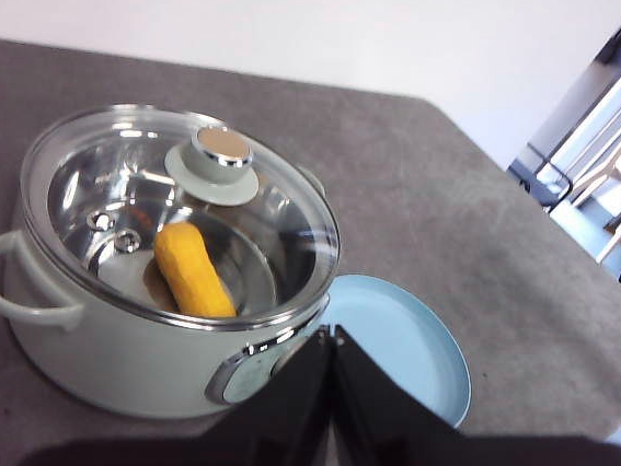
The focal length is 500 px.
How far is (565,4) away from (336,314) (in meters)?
1.097

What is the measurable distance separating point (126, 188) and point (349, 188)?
39.0 cm

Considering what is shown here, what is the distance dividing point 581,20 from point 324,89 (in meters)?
0.777

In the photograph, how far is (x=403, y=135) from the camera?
99.7 centimetres

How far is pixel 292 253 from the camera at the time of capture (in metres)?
0.453

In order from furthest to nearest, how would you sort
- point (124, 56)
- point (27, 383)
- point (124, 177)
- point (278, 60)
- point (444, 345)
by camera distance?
point (278, 60) > point (124, 56) > point (444, 345) > point (124, 177) > point (27, 383)

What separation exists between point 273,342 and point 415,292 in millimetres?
339

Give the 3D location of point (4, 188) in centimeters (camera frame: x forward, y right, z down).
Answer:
(50.1, -29.8, -4.3)

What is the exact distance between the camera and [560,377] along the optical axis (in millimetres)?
638

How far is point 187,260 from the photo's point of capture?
40.4 cm

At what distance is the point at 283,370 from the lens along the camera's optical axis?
10.3cm

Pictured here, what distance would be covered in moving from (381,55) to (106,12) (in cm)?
54.7

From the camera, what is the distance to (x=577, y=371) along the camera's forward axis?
663 mm

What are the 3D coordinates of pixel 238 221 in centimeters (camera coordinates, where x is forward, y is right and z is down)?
(49.0, -7.1, -1.1)

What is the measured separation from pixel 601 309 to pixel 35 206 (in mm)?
832

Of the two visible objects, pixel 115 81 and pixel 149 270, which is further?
pixel 115 81

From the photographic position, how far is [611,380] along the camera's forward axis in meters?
0.679

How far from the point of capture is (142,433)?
38.2 cm

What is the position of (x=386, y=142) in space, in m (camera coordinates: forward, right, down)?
(0.935, 0.143, -0.171)

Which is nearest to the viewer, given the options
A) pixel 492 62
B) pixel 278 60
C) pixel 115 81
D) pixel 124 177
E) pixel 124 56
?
pixel 124 177

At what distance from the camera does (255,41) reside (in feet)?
2.872

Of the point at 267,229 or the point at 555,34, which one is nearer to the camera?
the point at 267,229

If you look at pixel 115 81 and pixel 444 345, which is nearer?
pixel 444 345
